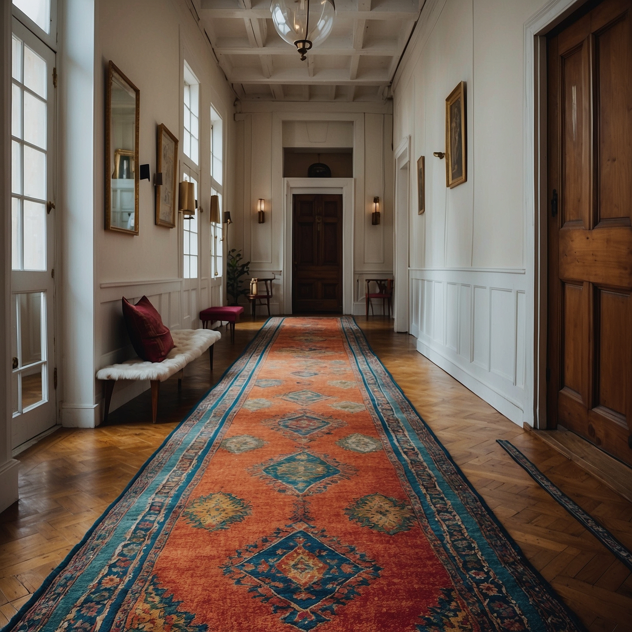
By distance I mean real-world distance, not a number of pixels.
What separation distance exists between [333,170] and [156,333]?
9.95m

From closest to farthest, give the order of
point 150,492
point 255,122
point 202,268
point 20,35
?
1. point 150,492
2. point 20,35
3. point 202,268
4. point 255,122

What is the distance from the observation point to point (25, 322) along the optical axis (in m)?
3.20

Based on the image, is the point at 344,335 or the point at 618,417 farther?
the point at 344,335

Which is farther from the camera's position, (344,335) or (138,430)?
(344,335)

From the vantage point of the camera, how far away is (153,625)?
4.94 feet

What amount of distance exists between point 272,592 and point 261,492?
782 millimetres

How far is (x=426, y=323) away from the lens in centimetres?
692

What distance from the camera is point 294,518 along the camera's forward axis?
2168mm

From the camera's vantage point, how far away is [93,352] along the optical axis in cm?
362

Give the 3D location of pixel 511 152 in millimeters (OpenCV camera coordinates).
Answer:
(1383, -1154, 3805)

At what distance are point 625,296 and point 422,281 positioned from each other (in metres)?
4.58

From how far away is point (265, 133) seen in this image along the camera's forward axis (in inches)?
456

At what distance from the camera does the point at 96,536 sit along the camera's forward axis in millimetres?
2033

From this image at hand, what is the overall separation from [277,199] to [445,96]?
249 inches

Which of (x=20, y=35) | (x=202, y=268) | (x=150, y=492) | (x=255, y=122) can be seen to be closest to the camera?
(x=150, y=492)

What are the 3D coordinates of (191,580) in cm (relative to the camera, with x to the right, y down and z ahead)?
(-40, 84, 172)

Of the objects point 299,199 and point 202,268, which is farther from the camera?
point 299,199

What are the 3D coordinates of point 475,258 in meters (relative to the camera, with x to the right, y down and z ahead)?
(1.41, -0.51, 4.76)

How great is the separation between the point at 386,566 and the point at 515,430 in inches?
78.7

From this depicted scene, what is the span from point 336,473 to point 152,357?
6.40 feet

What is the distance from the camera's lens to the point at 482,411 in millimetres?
3996

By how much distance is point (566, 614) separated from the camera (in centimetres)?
156
